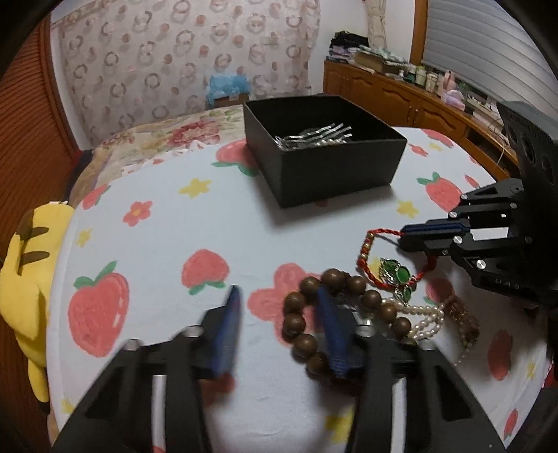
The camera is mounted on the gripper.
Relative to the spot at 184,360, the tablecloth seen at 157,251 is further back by 9.5 cm.
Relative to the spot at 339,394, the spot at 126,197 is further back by 10.3 cm.
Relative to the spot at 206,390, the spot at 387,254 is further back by 5.6 cm.
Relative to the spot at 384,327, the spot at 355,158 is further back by 4.5 cm.
